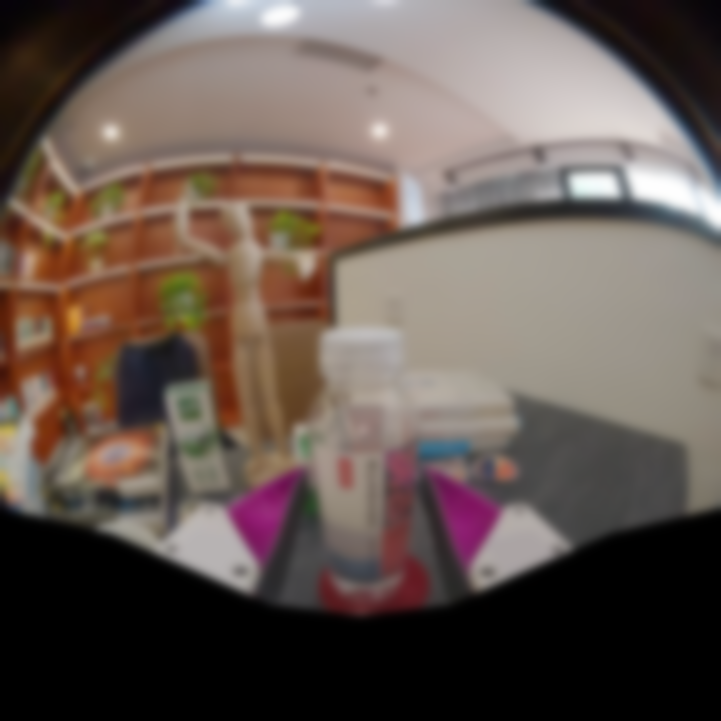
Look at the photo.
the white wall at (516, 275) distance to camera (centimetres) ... 53.5
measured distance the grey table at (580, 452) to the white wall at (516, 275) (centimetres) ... 39.8
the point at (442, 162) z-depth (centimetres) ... 224.9
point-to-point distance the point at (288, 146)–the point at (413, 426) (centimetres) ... 268.5
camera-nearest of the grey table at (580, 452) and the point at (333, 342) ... point at (333, 342)
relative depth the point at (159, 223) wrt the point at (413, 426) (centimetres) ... 153.5
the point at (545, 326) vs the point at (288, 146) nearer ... point at (545, 326)
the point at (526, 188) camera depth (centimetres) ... 180.5
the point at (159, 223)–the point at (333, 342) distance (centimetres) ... 254.0
